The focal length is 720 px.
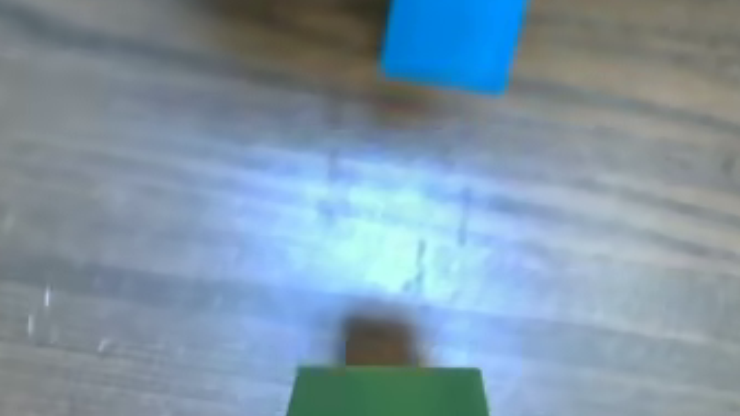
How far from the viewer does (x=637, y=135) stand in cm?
17.8

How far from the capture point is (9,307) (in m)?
0.20

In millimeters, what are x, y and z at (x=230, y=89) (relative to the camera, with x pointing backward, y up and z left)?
(-178, 29, 34)

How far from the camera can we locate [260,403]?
206mm

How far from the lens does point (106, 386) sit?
0.21 metres

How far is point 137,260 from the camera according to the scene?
19.3 centimetres

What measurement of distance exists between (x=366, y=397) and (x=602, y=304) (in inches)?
4.65

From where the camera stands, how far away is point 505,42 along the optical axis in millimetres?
146

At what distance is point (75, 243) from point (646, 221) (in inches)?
5.89

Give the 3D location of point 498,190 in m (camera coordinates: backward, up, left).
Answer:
(-0.184, 0.004, -0.033)

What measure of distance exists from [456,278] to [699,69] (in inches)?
3.08

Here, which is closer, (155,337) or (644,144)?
(644,144)

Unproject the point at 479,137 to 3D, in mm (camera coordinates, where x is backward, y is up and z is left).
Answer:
(-180, 17, -27)

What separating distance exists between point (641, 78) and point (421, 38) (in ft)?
0.20

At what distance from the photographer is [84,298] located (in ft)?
0.65

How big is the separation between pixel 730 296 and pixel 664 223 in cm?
3.0

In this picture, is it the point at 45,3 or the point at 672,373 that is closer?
the point at 45,3

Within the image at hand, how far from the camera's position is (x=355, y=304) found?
7.70 inches

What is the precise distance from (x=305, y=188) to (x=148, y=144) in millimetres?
40

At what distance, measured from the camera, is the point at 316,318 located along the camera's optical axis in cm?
19.7

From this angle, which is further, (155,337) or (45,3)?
(155,337)
